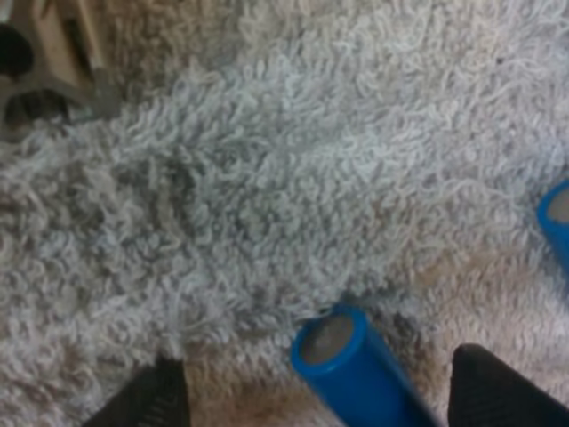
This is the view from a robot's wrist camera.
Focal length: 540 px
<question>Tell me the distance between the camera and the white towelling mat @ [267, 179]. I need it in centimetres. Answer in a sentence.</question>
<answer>I'd say 10.3 centimetres.</answer>
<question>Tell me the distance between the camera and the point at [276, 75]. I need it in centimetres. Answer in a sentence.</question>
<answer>I'd say 9.7 centimetres.</answer>
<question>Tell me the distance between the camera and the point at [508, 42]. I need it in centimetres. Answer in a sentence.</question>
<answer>I'd say 10.4 centimetres.</answer>
